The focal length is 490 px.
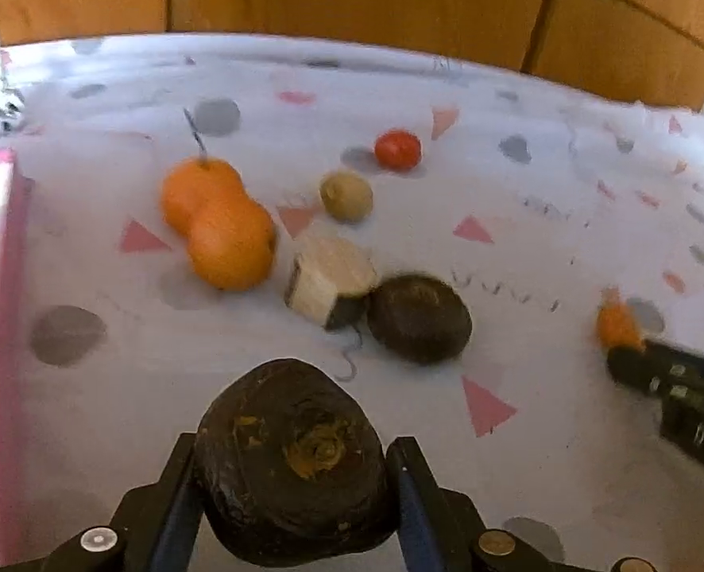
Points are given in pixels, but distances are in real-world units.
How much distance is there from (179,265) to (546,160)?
1.030ft

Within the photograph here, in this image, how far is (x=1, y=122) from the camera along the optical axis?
0.265 m

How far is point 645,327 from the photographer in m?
0.252

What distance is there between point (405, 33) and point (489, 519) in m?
0.452

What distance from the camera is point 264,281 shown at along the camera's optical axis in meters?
0.212

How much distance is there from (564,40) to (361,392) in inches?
20.58

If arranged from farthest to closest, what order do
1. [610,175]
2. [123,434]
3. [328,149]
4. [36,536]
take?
[610,175], [328,149], [123,434], [36,536]

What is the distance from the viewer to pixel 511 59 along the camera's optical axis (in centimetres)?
49.7

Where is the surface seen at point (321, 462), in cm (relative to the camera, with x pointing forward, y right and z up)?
(9.8, -0.6, -3.7)

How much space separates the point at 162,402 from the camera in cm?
15.4

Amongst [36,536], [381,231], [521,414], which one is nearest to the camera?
[36,536]

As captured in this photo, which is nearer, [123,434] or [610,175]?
[123,434]

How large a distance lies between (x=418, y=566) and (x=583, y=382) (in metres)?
0.160

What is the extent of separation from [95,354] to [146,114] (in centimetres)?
18.3

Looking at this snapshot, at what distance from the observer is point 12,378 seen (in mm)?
140

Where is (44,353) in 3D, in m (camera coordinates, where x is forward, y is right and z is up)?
(0.154, -0.114, -0.024)

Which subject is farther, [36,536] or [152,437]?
[152,437]

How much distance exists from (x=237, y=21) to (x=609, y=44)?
1.477 feet

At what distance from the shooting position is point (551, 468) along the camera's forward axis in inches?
6.71

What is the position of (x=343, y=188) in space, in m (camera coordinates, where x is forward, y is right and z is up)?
(0.250, -0.004, 0.051)

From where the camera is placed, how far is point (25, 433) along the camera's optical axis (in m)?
0.130

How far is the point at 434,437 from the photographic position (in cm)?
17.1

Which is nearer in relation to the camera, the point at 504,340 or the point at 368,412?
the point at 368,412
